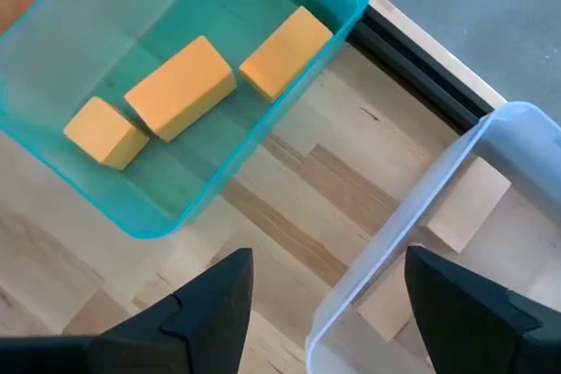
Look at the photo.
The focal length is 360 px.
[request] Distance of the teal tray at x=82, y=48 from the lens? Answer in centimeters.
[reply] Approx. 22.6 centimeters
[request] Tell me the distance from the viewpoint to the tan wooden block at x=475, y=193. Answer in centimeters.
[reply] Approx. 23.9 centimeters
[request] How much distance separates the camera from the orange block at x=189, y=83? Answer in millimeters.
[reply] Approx. 217 millimeters
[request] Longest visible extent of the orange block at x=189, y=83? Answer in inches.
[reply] Approx. 2.4 inches
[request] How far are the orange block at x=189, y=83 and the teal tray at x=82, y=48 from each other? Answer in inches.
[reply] Approx. 3.0 inches
